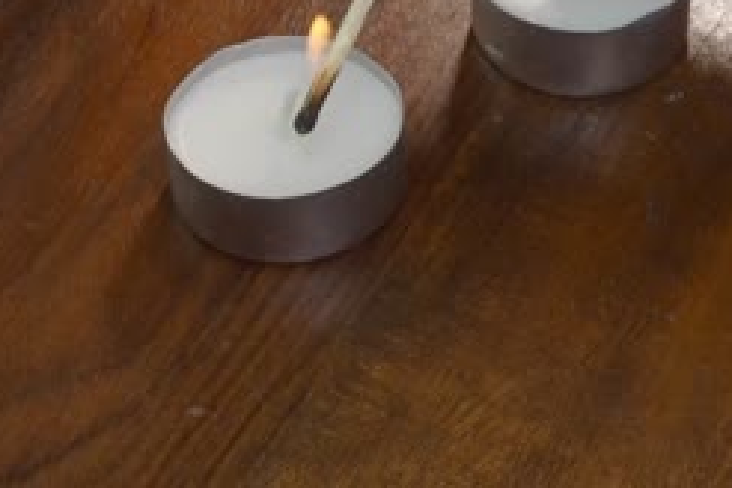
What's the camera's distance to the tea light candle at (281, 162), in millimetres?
About 496 mm.
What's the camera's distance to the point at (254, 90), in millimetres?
About 507 mm.
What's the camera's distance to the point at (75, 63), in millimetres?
About 517 mm.
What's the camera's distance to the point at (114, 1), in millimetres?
About 529 mm.
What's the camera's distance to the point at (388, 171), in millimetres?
About 492 mm.
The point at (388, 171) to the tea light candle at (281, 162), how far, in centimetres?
About 1.8 cm.
